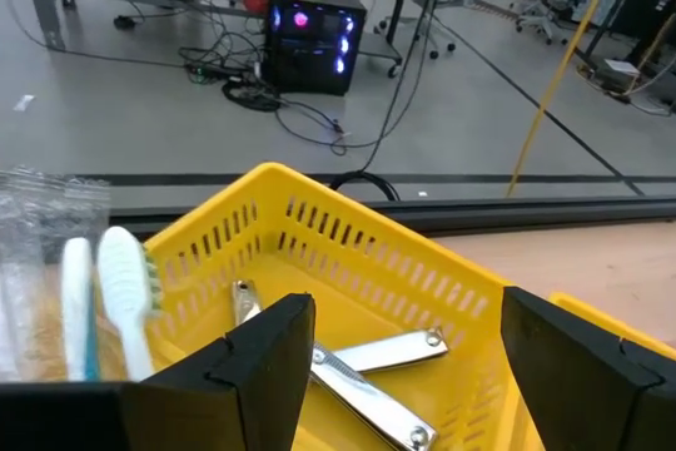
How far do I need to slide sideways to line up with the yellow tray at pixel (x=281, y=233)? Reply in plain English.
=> 60 millimetres to the left, more or less.
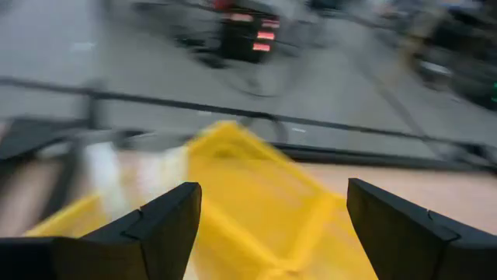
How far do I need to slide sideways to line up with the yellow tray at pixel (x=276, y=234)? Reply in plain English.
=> 20 millimetres to the right, more or less.
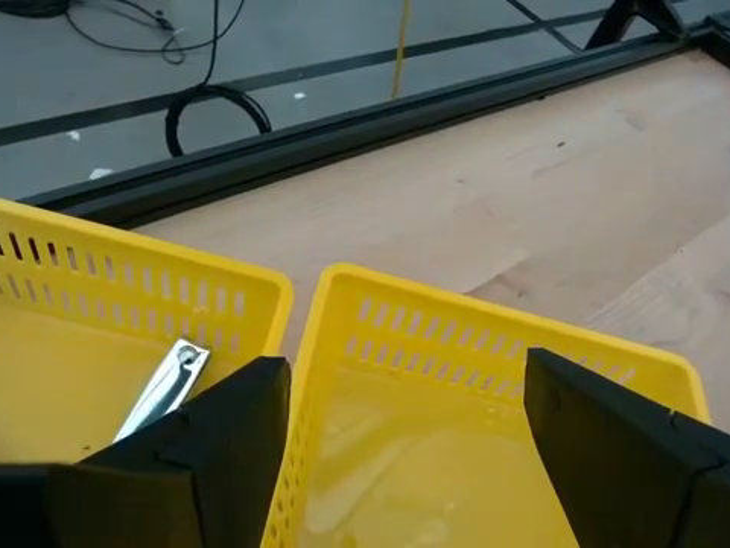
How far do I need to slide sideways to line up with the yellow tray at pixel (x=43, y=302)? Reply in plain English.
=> 139 millimetres to the left, more or less.
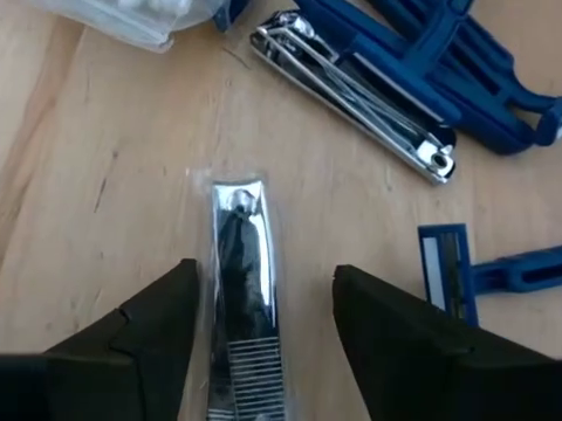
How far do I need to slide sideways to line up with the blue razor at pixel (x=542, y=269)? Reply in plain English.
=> 74 millimetres to the right, more or less.
